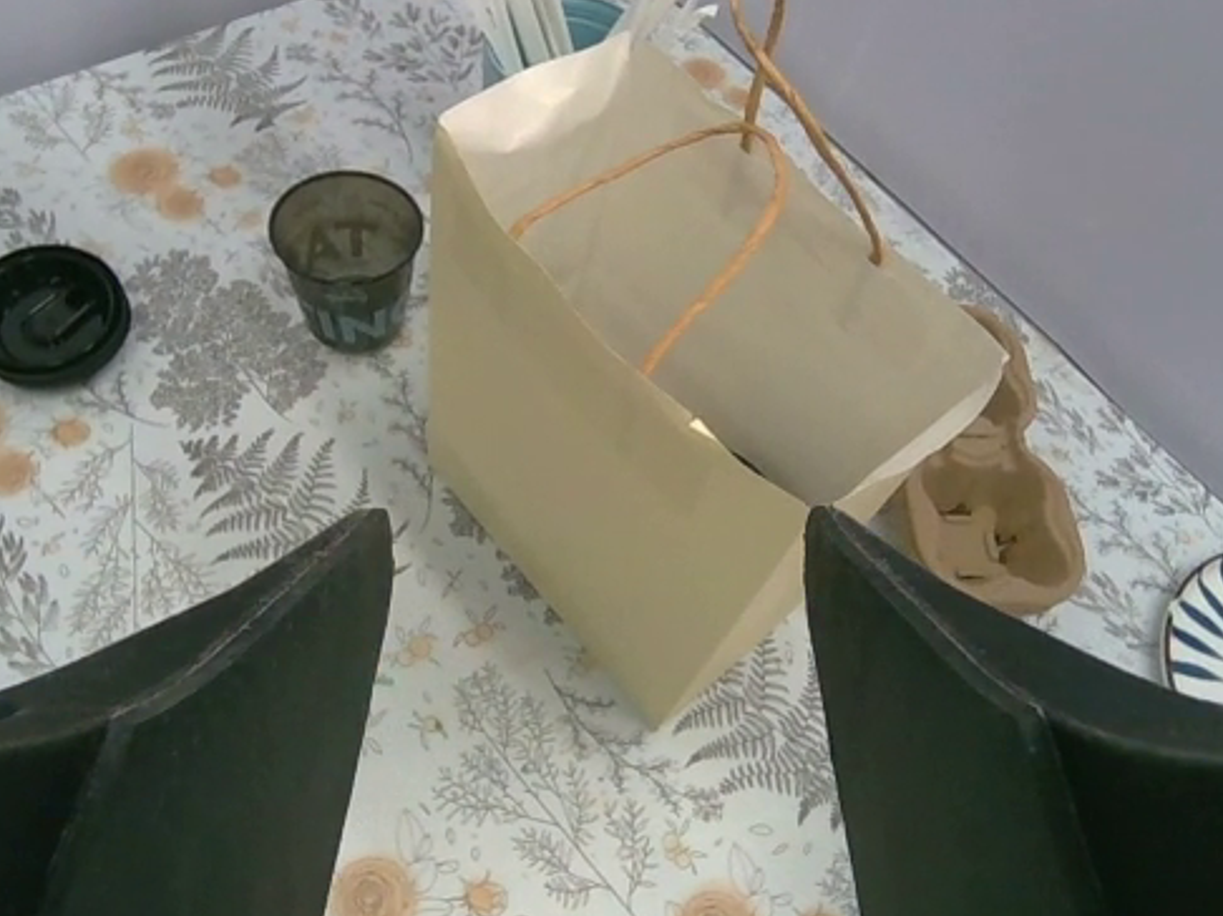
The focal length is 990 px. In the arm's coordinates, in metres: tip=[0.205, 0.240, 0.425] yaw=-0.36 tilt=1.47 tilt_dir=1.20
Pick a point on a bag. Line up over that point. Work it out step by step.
Bag: at (600, 371)
Where the gripper would land: (486, 907)
Gap right in the image ≈ 0.019 m
Gap up in the image ≈ 0.142 m
Image right, in the arm's axes = (cos(yaw), sin(yaw)) = (cos(-0.36), sin(-0.36)) = (0.936, -0.352)
Image up, in the arm's axes = (-sin(yaw), cos(yaw)) = (0.352, 0.936)
Move = gap right * image right + gap up * image up = 0.019 * (0.936, -0.352) + 0.142 * (0.352, 0.936) = (0.068, 0.126) m
Target = tip + move = (0.205, 0.240) + (0.068, 0.126) = (0.273, 0.366) m
Distance to move = sqrt(0.068^2 + 0.126^2) = 0.143 m
Lined up already (within 0.02 m)? 0.143 >= 0.02, so no
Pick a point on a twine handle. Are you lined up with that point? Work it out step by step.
Twine handle: at (731, 129)
Where the gripper would land: (486, 907)
Gap right in the image ≈ 0.071 m
Gap up in the image ≈ 0.260 m
Image right, in the arm's axes = (cos(yaw), sin(yaw)) = (cos(-0.36), sin(-0.36)) = (0.936, -0.352)
Image up, in the arm's axes = (-sin(yaw), cos(yaw)) = (0.352, 0.936)
Move = gap right * image right + gap up * image up = 0.071 * (0.936, -0.352) + 0.260 * (0.352, 0.936) = (0.158, 0.218) m
Target = tip + move = (0.205, 0.240) + (0.158, 0.218) = (0.363, 0.458) m
Distance to move = sqrt(0.158^2 + 0.218^2) = 0.269 m
Lined up (within 0.02 m)? 0.269 >= 0.02, so no
